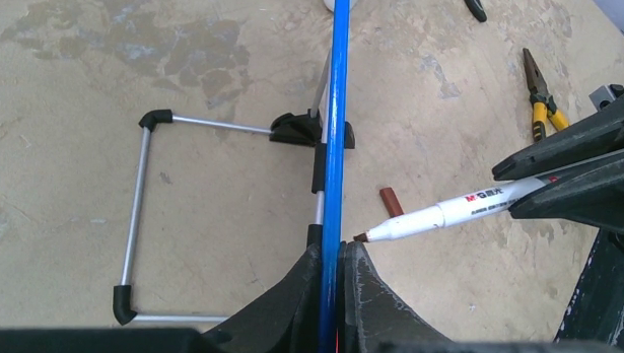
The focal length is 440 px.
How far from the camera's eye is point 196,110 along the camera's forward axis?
0.366 meters

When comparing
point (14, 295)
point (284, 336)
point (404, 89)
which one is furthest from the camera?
point (404, 89)

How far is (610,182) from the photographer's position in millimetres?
140

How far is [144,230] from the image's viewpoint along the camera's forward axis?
1.073 ft

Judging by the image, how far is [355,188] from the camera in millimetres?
391

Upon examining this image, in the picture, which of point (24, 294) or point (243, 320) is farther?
point (24, 294)

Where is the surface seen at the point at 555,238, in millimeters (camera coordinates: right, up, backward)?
(268, -69, -450)

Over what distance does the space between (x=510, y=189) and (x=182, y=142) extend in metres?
0.266

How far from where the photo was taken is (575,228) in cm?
46.4

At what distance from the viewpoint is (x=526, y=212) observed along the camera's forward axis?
14.9cm

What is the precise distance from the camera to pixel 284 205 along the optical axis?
1.197 ft

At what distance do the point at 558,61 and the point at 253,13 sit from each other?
0.403 m

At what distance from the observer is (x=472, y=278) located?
0.401m

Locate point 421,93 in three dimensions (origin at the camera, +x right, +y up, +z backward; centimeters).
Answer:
(11.6, 8.7, -44.9)

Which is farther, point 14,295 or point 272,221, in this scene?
point 272,221

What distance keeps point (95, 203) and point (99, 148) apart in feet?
0.135

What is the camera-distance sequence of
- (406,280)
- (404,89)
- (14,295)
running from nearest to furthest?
(14,295)
(406,280)
(404,89)

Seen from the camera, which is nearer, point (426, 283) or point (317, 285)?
point (317, 285)

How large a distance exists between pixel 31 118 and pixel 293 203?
19.6 cm

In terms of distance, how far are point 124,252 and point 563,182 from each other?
11.15 inches

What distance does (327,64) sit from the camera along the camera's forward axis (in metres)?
0.418

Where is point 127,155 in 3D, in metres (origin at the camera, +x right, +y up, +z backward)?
(-0.135, 0.015, -0.338)
